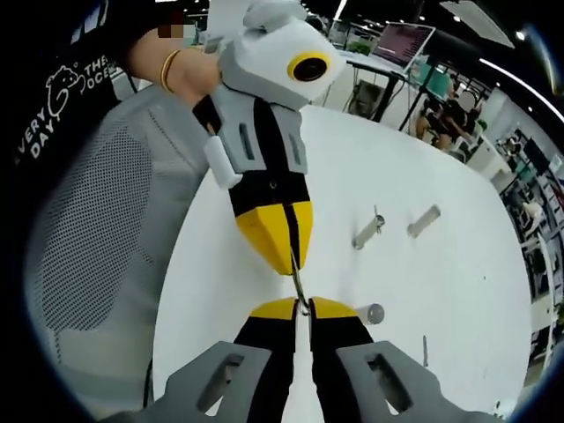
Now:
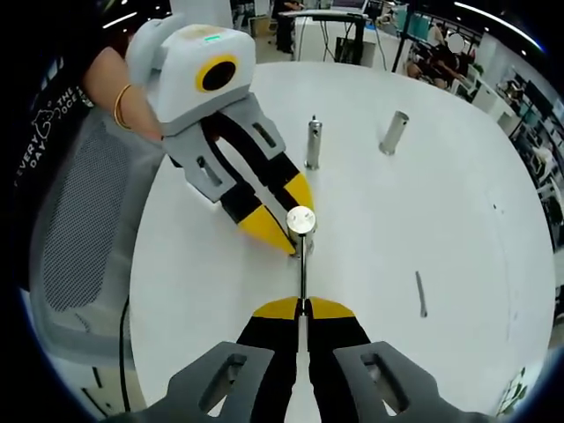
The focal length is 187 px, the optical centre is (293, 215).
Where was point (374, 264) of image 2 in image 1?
[396, 332]
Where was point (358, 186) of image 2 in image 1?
[391, 267]
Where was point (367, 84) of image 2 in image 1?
[397, 152]
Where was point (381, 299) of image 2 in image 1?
hidden
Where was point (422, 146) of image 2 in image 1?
[438, 227]
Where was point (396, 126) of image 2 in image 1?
[429, 217]
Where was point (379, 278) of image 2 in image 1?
[398, 342]
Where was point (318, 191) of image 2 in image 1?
[361, 270]
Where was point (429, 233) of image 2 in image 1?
[435, 305]
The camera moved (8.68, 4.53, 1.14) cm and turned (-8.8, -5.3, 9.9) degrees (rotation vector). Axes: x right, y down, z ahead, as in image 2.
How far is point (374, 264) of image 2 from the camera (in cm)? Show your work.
In image 1: (396, 332)
Lens distortion: too large to triangulate
Estimated depth ≈ 16.9 cm
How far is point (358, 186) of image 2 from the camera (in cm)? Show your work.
In image 1: (391, 267)
Lens distortion: too large to triangulate
Estimated depth ≈ 20.8 cm
